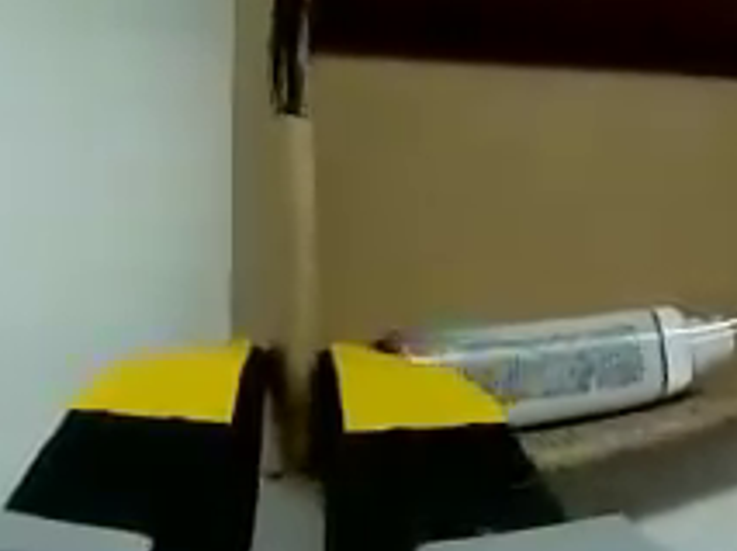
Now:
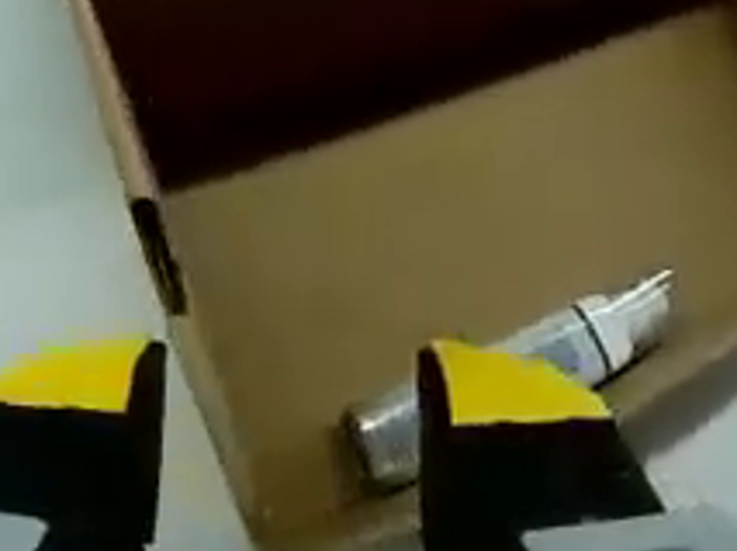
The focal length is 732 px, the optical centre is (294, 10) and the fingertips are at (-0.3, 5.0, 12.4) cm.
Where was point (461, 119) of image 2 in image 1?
[589, 91]
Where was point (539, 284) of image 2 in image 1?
[627, 277]
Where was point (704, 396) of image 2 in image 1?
out of view
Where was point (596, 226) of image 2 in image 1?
[688, 245]
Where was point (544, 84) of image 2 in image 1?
[671, 93]
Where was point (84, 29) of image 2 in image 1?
out of view
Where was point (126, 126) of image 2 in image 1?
out of view
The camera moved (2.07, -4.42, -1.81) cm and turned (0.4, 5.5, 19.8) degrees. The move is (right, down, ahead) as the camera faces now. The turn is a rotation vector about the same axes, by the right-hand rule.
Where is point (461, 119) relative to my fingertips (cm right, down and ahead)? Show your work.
Same point in image 1: (589, 91)
Lens distortion: significant, but it mostly cancels in the depth
With the camera's turn undone = (589, 91) rotated by (-0.4, -5.5, -19.8) degrees = (522, 4)
Parallax in y = 4 − 119 = -115 px
Pixels from centre = 4 − 10 = -6 px
Depth = (focal length × move down − pixels from centre × move ahead) / parallax = (732 × (-4.42) − (-6) × (-1.81)) / (-115) = (-3235.44 − 10.86) / (-115) = -3246.3 / (-115) = 28.2 cm
Right of the camera ≈ 6.6 cm
Down from the camera ≈ 4.3 cm
Offset = (right, down, depth) − fingertips = (6.6, 4.3, 28.2) − (-0.3, 5.0, 12.4) = (6.9, -0.7, 15.8) cm
Between the fingers? no
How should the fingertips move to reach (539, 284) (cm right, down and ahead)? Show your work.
Same point in image 1: (627, 277)
Lens distortion: too large to triangulate
Depth by eye ≈ 23.8 cm
Right of the camera ≈ 8.7 cm
Down from the camera ≈ 9.8 cm
Offset = (right, down, depth) − fingertips = (8.7, 9.8, 23.8) − (-0.3, 5.0, 12.4) = (9.0, 4.8, 11.4) cm
Between the fingers? no
